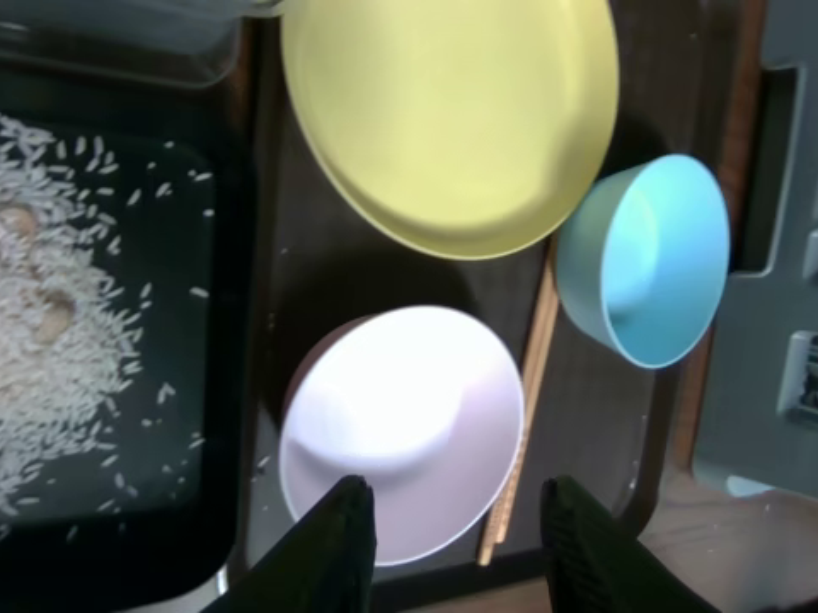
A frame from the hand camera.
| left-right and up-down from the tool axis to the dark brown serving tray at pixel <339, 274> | left by 5 cm / down by 3 cm |
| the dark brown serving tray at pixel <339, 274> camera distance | 27 cm |
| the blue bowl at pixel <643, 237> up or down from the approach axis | down |
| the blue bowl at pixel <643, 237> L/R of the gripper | right |
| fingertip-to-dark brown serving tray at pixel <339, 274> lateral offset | left by 5 cm |
